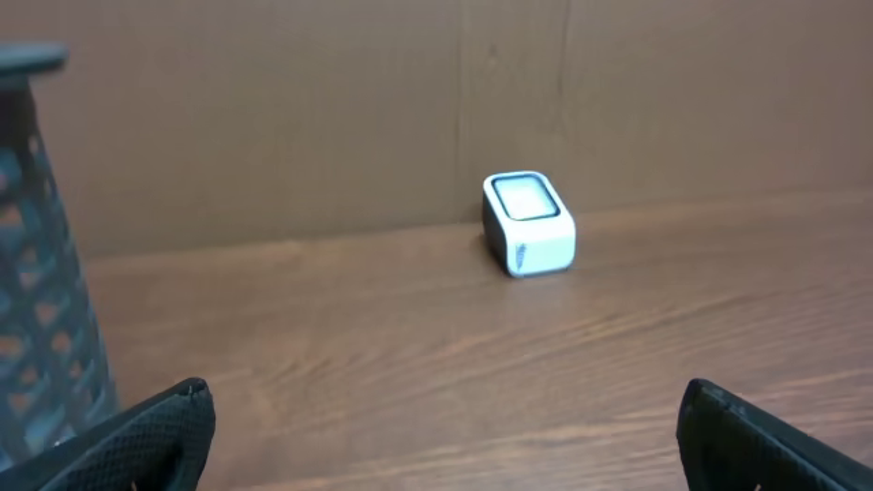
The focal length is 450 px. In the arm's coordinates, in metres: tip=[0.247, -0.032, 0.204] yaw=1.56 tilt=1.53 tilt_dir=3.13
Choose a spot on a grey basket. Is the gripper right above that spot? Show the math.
Grey basket: pixel (59, 397)
Where the gripper would land: below the picture
Error right in the picture ≈ -0.190 m
Error up in the picture ≈ 0.090 m
Picture right, in the arm's axes = (cos(yaw), sin(yaw)) = (cos(1.56), sin(1.56)) = (0.011, 1.000)
Picture up, in the arm's axes = (-sin(yaw), cos(yaw)) = (-1.000, 0.011)
Move = error right × picture right + error up × picture up = -0.190 × (0.011, 1.000) + 0.090 × (-1.000, 0.011) = (-0.092, -0.189) m
New position = tip + move = (0.247, -0.032) + (-0.092, -0.189) = (0.155, -0.221) m
Distance to move = √((-0.092)² + (-0.189)²) = 0.210 m
Lined up (within 0.02 m)? 0.210 ≥ 0.02, so no
